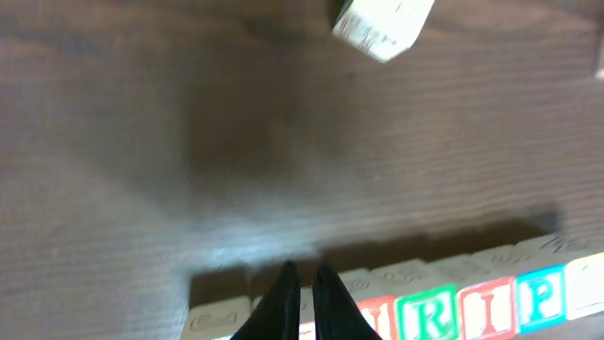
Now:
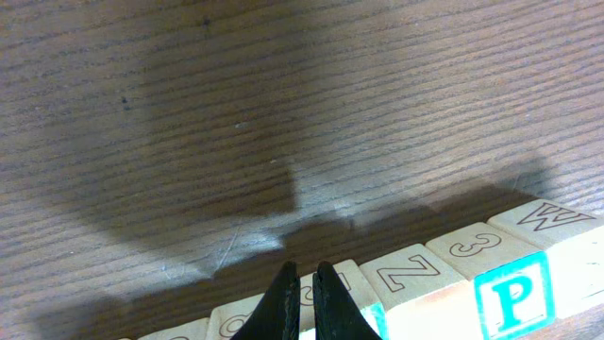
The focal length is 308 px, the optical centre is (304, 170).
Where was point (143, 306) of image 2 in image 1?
[265, 273]
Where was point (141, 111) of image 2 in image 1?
[297, 128]
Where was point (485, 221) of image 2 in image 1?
[515, 244]
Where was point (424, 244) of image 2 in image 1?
[471, 254]
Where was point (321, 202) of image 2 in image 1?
[404, 212]
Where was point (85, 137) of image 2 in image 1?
[256, 140]
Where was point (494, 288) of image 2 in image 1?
[528, 287]
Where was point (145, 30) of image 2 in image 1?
[312, 75]
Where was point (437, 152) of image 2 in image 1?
[486, 188]
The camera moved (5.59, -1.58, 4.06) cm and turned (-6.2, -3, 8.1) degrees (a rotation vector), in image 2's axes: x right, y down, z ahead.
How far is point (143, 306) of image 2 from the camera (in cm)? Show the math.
In image 1: (265, 273)
Lens distortion: small
With the camera's turn undone = (265, 273) rotated by (6.2, 3, -8.1) degrees = (294, 240)
Parallax in x = 294 - 143 = 151 px
Pixels from centre = 294 - 304 = -10 px
Depth = (focal length · move right - pixels from centre · move ahead) / parallax = (308 · 5.59 - (-10) · 4.06) / 151 = (1721.72 - (-40.6)) / 151 = 1762.32 / 151 = 11.7 cm
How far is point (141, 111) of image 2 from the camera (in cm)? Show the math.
In image 1: (297, 128)
Lens distortion: small
With the camera's turn undone = (297, 128) rotated by (6.2, 3, -8.1) degrees = (305, 94)
Parallax in x = 305 - 141 = 164 px
Pixels from centre = 305 - 304 = 1 px
Depth = (focal length · move right - pixels from centre · move ahead) / parallax = (308 · 5.59 - 1 · 4.06) / 164 = (1721.72 - 4.06) / 164 = 1717.66 / 164 = 10.5 cm
